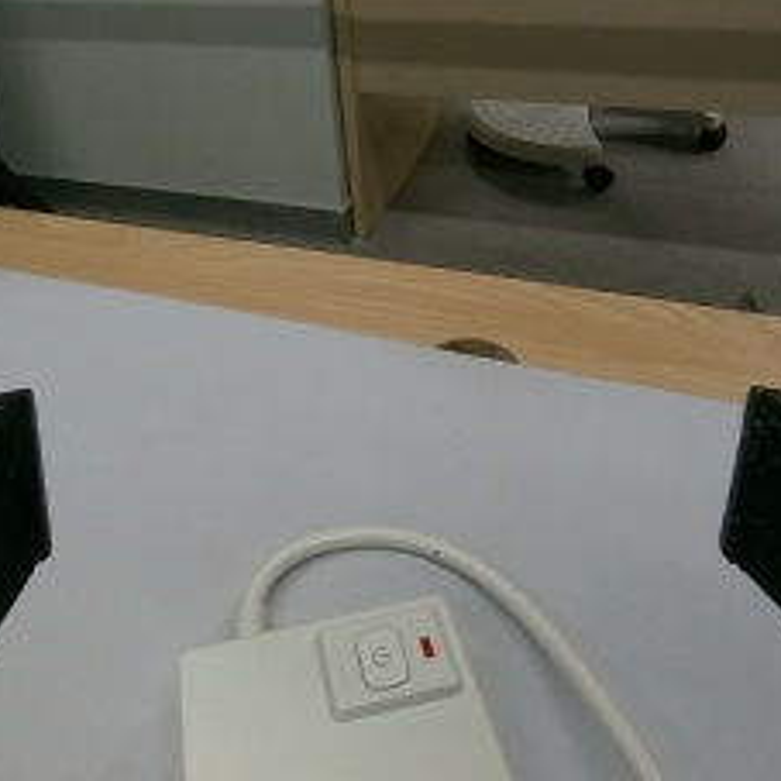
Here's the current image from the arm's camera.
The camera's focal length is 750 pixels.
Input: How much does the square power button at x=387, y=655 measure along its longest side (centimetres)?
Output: Best guess, 4.0 cm.
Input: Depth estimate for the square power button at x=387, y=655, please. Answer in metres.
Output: 0.217 m.
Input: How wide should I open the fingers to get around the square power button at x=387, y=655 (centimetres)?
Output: 2.6 cm
